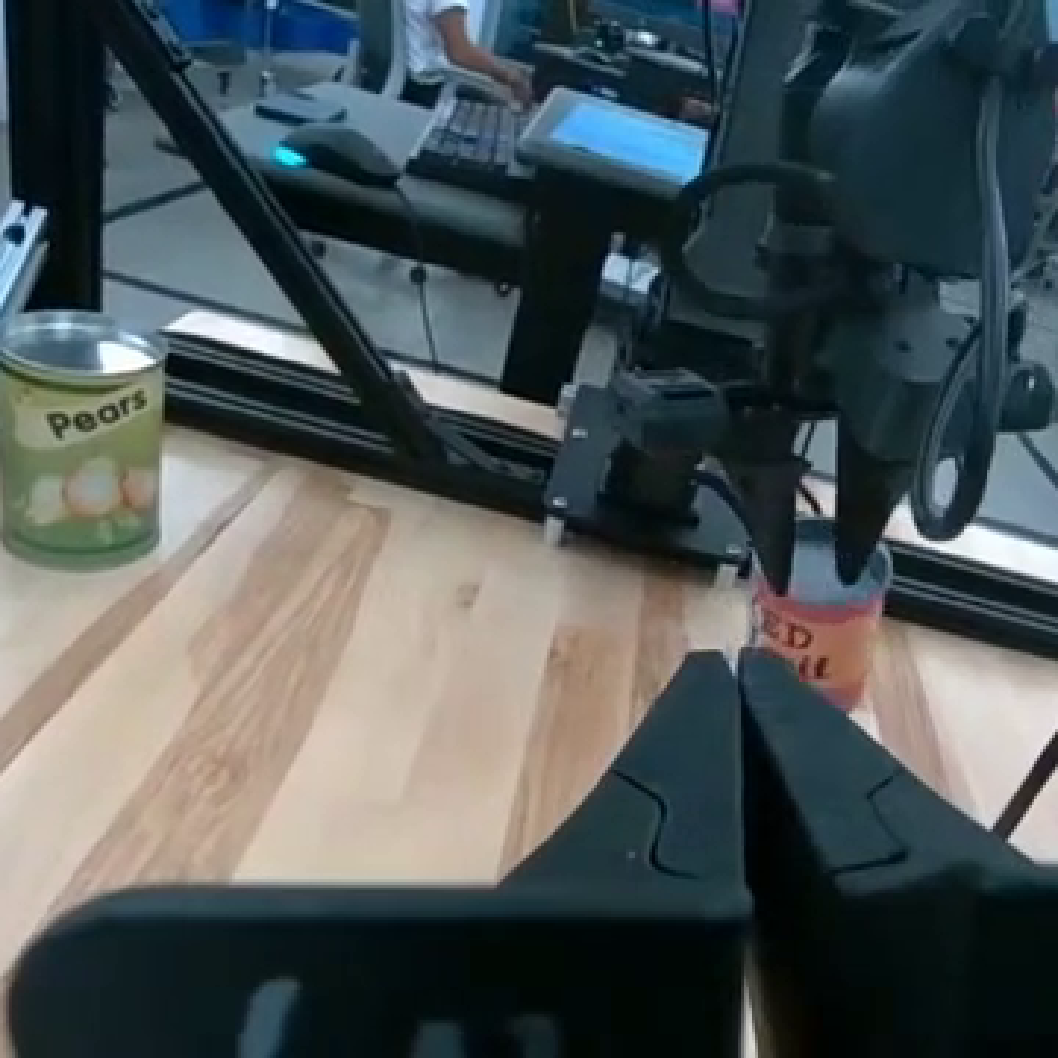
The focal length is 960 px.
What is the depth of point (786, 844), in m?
0.076
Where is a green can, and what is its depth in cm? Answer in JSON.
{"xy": [77, 368], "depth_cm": 40.2}
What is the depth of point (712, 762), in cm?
7.6
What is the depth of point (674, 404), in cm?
35.7
